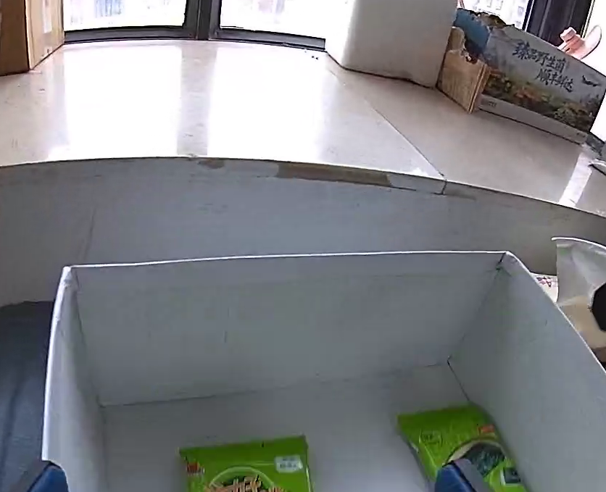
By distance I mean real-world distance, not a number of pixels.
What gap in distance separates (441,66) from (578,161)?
261 mm

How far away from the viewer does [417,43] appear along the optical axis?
643mm

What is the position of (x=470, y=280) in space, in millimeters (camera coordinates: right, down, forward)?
(116, 20, 295)

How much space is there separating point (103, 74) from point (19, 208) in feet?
0.880

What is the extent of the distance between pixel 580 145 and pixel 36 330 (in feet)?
2.961

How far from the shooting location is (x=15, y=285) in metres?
0.313

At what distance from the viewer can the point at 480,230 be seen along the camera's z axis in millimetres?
391

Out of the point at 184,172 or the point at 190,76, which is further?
the point at 190,76

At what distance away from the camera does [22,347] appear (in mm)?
290

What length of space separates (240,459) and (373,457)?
90 mm

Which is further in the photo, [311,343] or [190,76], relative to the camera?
[190,76]

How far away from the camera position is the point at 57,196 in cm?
28.3

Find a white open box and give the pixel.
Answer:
(74, 383)

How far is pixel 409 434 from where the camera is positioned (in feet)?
0.910

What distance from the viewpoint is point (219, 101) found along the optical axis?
0.417 metres

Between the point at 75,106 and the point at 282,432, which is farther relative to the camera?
the point at 75,106

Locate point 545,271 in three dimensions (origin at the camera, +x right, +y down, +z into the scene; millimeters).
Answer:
(267, 16, 440)

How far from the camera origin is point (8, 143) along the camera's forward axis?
293 mm
